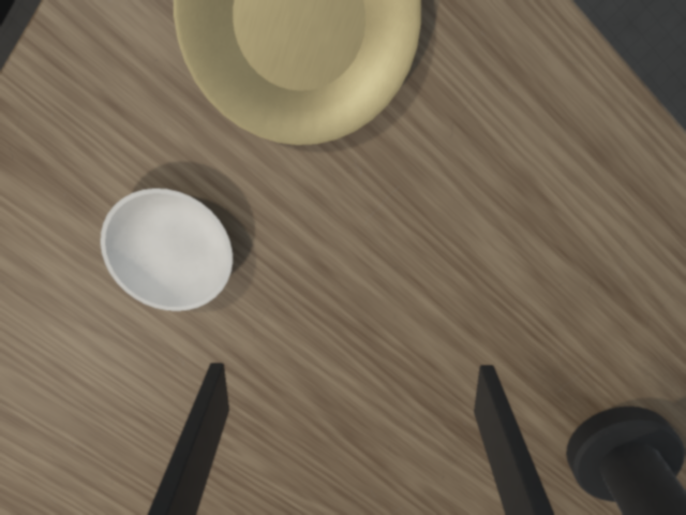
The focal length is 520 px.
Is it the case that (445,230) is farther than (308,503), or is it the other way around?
(308,503)

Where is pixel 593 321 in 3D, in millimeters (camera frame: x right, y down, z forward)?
(194, 49, 401)

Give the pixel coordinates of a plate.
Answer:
(298, 61)

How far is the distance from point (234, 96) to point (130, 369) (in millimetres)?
248

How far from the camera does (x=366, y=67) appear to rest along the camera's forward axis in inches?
12.83

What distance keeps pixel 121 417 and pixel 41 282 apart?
5.42 inches

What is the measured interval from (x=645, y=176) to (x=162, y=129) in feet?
1.093

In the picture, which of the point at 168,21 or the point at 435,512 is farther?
the point at 435,512

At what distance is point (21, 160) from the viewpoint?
366 mm

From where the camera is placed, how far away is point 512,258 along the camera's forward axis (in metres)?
0.383

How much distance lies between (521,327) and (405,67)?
21.8 cm

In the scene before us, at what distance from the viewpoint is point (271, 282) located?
39.8 centimetres

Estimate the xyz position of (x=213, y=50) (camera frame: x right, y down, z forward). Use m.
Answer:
(-0.081, -0.129, 0.323)

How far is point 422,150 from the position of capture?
354 millimetres

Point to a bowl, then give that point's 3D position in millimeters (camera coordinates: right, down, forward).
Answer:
(166,249), at (-131, -6, 385)

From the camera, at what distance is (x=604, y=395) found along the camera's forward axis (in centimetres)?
42.8

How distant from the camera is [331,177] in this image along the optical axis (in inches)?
14.31

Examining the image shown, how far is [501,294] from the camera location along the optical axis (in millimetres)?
395

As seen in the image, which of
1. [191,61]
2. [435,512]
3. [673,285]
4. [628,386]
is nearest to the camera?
[191,61]
